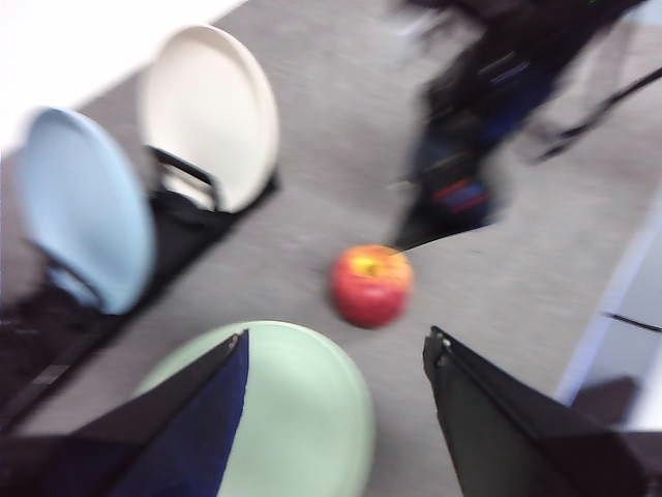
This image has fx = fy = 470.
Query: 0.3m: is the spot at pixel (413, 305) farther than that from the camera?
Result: Yep.
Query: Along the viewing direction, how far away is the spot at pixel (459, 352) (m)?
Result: The spot at pixel (459, 352) has a depth from the camera of 0.112m.
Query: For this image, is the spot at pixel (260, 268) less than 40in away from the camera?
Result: Yep.
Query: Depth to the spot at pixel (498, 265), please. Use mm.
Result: The spot at pixel (498, 265) lies at roughly 477mm from the camera.
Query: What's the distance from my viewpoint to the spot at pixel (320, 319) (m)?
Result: From the viewpoint of this photo, the spot at pixel (320, 319) is 0.461m away.
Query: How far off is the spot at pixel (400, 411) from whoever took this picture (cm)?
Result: The spot at pixel (400, 411) appears at a camera distance of 39.8cm.
